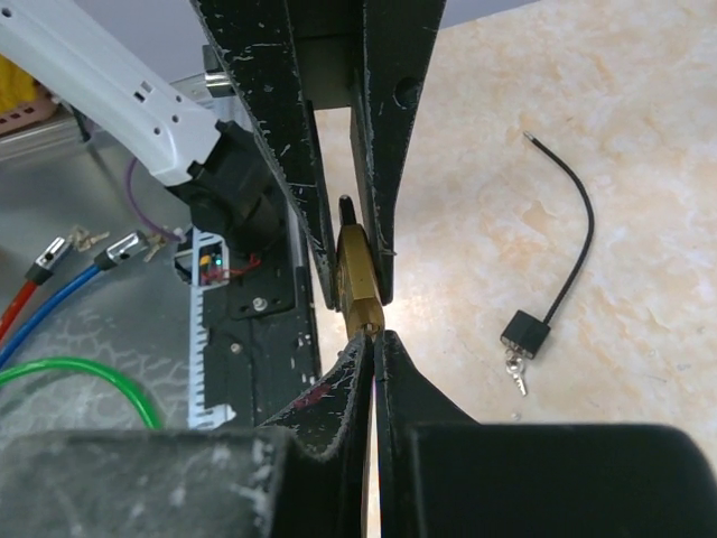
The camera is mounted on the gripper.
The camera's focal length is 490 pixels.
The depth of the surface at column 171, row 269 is 56.5 centimetres.
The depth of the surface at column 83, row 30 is 35.5 centimetres.
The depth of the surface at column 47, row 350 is 55.3 centimetres.
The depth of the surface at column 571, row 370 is 40.8 centimetres.
